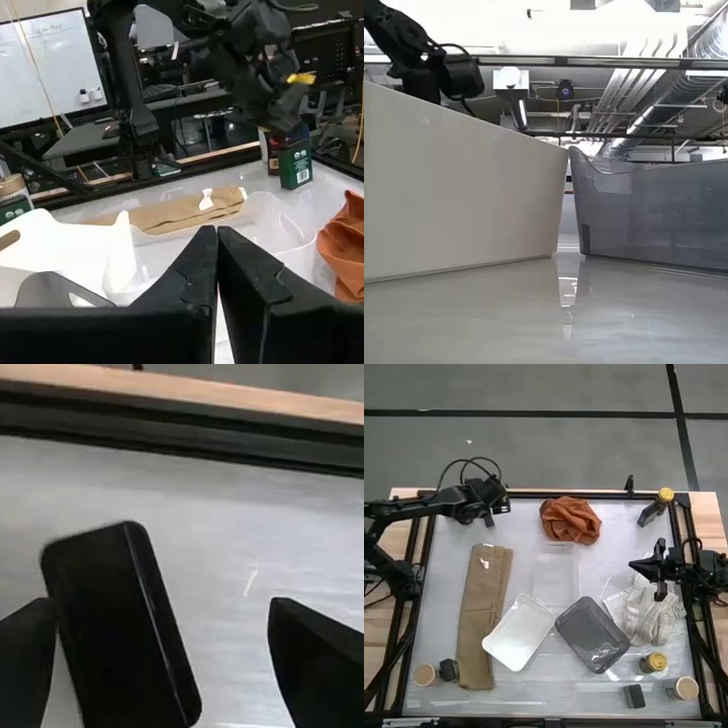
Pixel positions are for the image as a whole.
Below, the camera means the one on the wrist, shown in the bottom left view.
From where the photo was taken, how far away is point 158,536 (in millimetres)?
212

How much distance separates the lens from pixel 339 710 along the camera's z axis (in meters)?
0.081

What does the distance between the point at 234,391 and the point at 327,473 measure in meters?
0.061

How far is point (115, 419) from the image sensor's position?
0.212 meters

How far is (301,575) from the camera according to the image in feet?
0.729

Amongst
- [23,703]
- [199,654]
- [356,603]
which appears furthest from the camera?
[356,603]

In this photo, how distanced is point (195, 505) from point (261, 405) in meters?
0.058

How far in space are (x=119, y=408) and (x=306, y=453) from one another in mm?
93

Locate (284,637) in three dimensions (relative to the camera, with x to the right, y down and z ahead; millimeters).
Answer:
(21, 19, 100)

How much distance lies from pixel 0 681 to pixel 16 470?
0.158m

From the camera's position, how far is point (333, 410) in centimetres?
23.3

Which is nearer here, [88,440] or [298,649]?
[298,649]

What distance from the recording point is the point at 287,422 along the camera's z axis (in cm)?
22.5

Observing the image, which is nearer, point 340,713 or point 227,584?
point 340,713

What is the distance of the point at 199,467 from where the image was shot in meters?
0.224

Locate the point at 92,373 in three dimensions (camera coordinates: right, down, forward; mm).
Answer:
(-43, -83, 215)

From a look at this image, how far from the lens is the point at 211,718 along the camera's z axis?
0.199m
